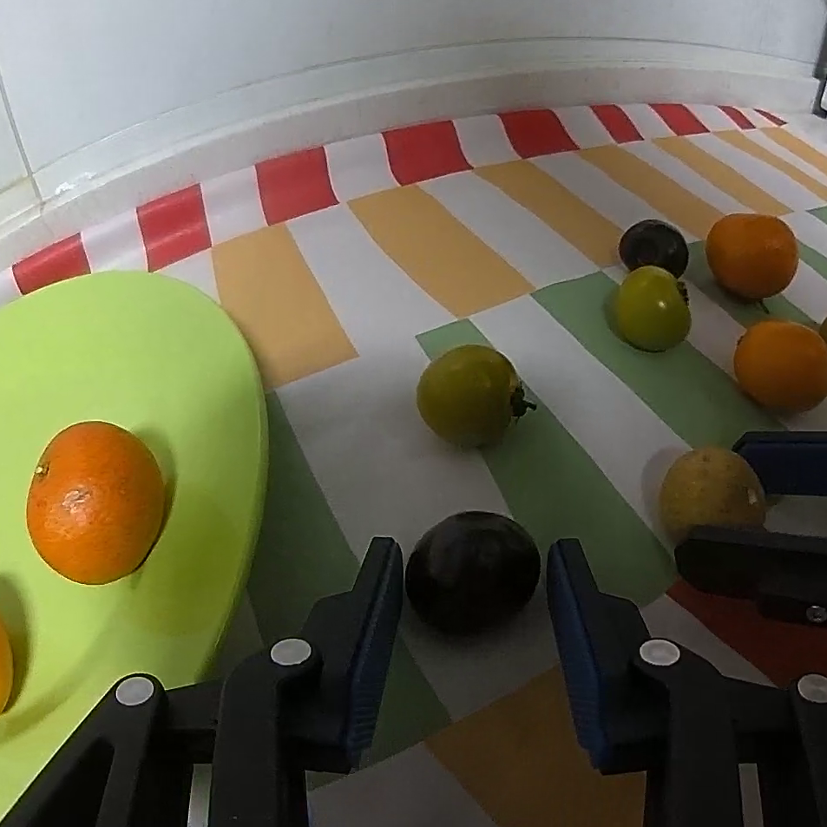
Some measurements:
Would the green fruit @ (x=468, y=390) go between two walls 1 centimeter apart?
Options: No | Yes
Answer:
No
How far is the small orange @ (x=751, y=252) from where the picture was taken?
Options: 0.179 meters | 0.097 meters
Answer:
0.179 meters
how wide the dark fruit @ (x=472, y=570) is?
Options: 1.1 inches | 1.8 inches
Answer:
1.1 inches
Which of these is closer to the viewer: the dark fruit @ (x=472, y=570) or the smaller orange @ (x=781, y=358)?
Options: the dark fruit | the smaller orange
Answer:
the dark fruit
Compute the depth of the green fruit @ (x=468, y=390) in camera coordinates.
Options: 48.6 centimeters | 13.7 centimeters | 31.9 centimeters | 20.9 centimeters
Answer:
13.7 centimeters
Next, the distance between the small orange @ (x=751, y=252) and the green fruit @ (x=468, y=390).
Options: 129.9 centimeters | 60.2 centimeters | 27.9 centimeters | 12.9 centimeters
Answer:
12.9 centimeters
